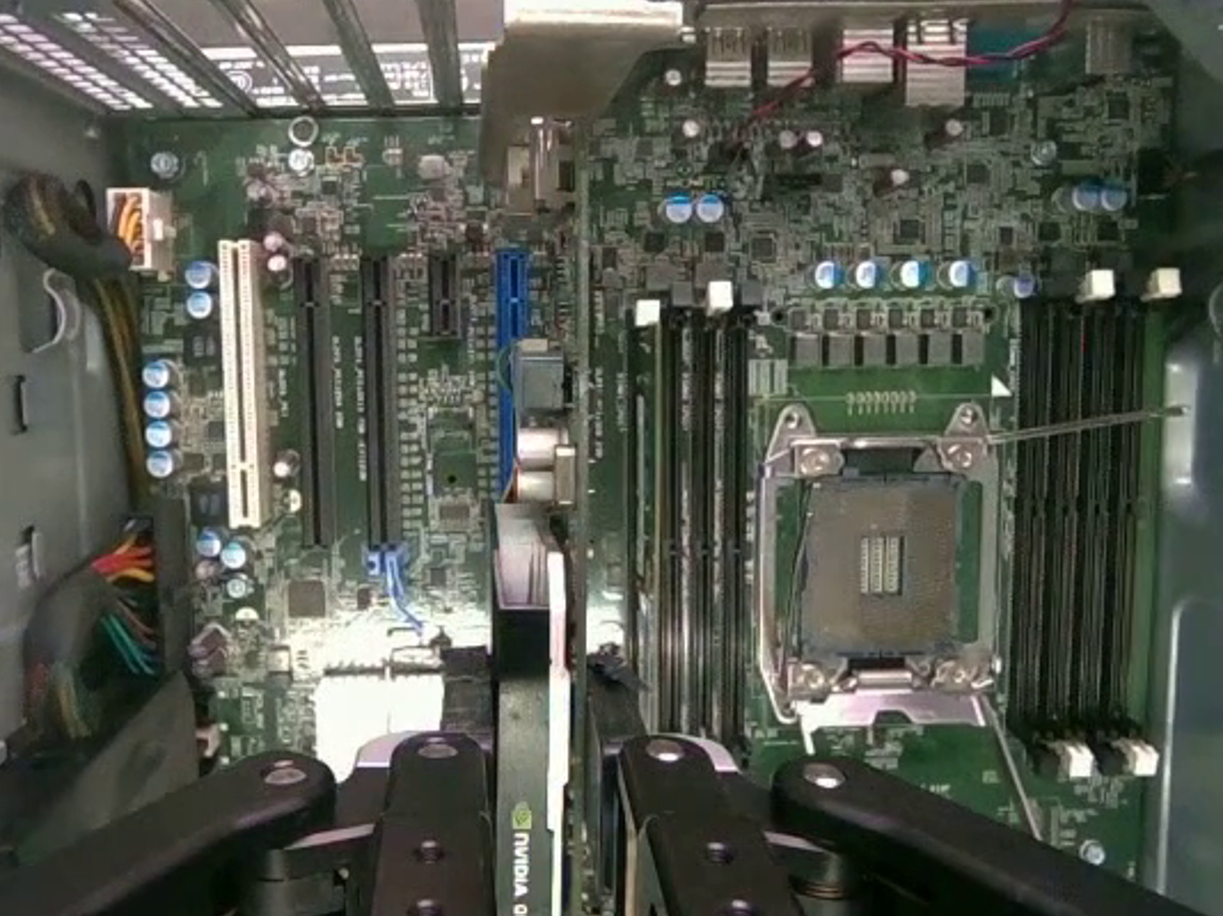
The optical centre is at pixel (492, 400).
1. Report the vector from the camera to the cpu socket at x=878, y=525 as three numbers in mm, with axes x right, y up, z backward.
(121, -40, -283)
